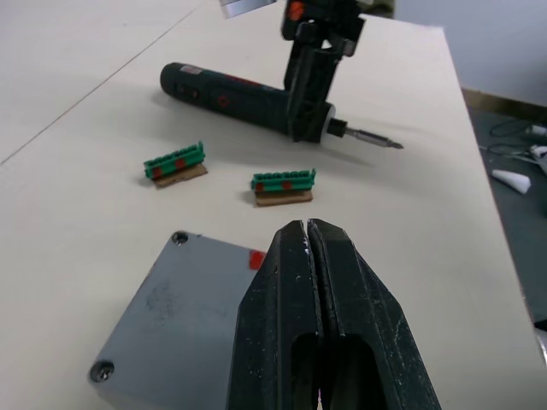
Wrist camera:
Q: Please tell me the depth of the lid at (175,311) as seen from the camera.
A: Along the camera's viewing axis, the lid at (175,311) is 12.7 cm out.
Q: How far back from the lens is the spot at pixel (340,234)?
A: The spot at pixel (340,234) has a depth from the camera of 7.8 cm.
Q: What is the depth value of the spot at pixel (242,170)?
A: The distance from the camera to the spot at pixel (242,170) is 26.6 cm.
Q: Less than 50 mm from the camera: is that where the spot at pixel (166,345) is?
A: no
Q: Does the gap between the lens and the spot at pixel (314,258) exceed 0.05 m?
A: yes
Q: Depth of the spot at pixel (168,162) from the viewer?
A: Seen from the camera, the spot at pixel (168,162) lies at a depth of 24.3 cm.
